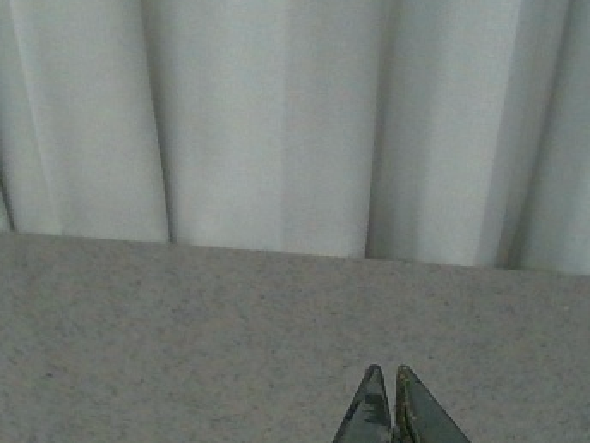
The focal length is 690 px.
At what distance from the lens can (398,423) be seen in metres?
0.086

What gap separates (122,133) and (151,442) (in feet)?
0.801

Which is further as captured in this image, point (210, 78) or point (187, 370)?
point (210, 78)

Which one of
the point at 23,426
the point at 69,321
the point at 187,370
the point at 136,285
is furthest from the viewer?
the point at 136,285

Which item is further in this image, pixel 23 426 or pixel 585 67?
pixel 585 67

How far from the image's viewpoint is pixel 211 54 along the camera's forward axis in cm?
50.9

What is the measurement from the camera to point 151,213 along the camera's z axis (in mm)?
594

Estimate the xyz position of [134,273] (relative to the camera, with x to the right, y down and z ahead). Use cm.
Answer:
(-13.2, 4.3, 57.0)

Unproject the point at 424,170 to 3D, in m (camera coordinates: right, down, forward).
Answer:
(0.107, -0.042, 0.562)

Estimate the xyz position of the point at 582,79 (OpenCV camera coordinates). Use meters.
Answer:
(0.226, -0.111, 0.529)

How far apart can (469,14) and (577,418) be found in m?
0.286

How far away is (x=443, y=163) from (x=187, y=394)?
0.267 meters

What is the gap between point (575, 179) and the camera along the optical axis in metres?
0.568

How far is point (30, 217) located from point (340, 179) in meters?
0.283

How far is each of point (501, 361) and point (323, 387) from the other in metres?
0.133

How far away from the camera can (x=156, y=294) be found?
1.799 ft

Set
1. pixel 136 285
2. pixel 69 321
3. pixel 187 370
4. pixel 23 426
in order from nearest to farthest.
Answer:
pixel 23 426
pixel 187 370
pixel 69 321
pixel 136 285

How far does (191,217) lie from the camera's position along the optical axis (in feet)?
1.978

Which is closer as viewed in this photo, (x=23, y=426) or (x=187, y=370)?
(x=23, y=426)

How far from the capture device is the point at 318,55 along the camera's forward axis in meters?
0.494

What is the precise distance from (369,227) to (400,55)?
0.162 meters

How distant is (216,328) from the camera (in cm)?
51.6

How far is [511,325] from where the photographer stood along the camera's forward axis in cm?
52.3
